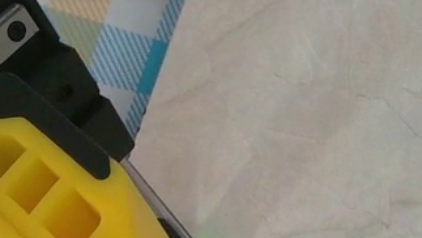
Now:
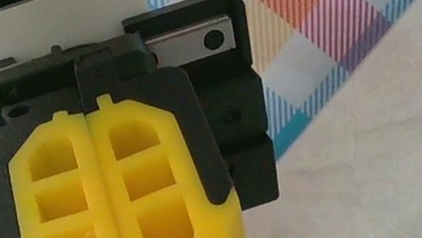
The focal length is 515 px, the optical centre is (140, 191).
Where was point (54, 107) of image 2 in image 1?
moved
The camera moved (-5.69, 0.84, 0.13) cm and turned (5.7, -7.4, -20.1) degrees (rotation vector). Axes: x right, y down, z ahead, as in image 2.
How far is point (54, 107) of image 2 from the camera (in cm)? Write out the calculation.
Match in image 1: it moved, so can't triangulate
Depth by eye ~ 12.9 cm
